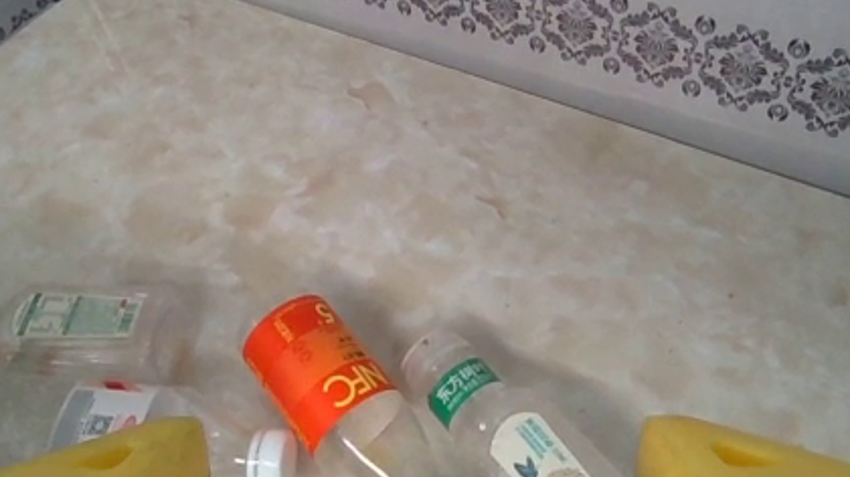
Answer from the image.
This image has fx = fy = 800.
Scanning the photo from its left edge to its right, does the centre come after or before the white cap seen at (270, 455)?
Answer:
after
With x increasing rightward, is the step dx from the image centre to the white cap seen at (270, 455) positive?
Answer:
no
